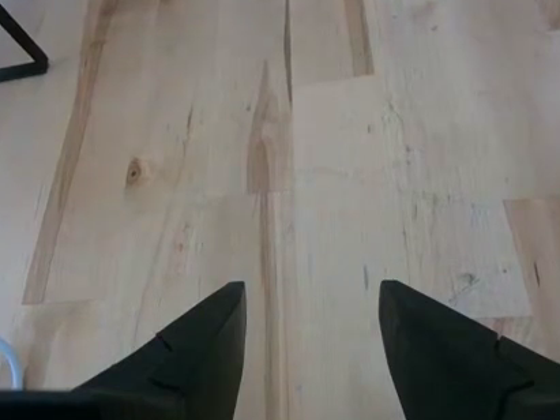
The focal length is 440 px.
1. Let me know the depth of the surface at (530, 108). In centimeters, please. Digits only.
20.3
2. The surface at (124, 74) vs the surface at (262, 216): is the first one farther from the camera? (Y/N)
Y
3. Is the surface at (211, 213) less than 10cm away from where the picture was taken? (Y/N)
N
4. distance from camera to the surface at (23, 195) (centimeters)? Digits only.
23.5
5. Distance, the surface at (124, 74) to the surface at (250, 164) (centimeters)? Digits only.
11.1
